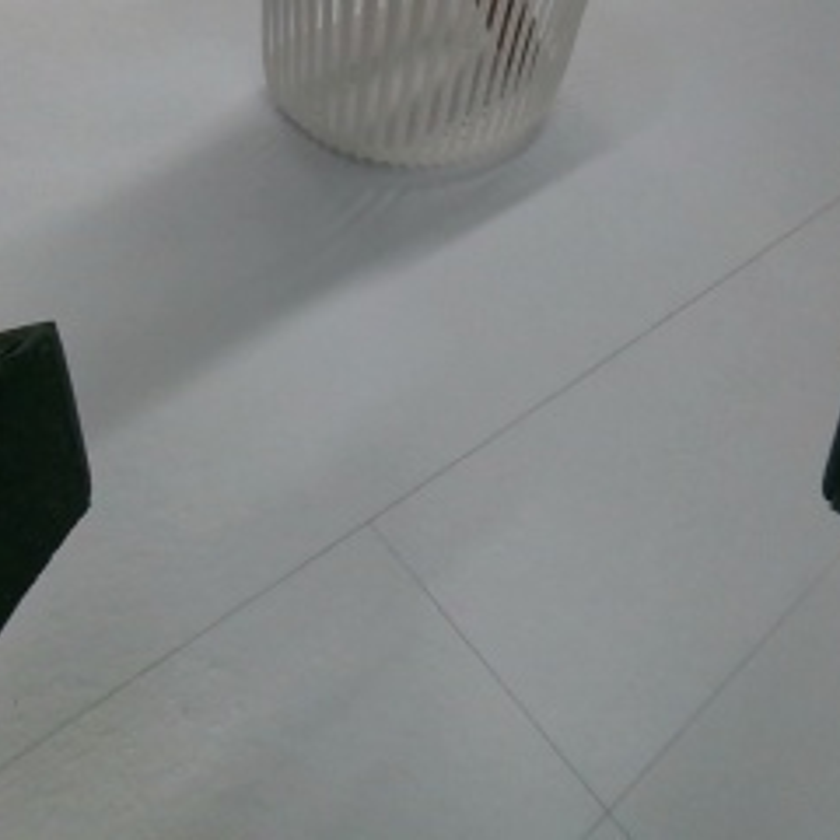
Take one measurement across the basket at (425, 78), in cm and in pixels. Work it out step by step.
True size ≈ 11.1 cm
Edge pixels: (267, 85), (558, 85)
Apparent size = 558 - 267 = 291 px
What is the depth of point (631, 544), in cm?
22.0
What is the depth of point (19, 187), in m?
0.257
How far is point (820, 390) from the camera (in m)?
0.264
